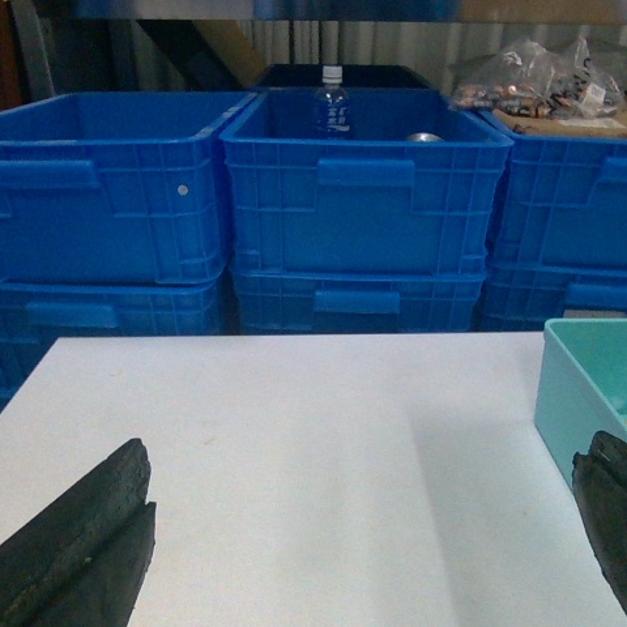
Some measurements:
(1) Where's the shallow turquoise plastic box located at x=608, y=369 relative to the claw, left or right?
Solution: right
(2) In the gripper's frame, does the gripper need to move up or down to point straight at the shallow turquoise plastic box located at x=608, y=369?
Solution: down
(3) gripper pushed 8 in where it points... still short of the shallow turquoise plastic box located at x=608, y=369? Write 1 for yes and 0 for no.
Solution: 1
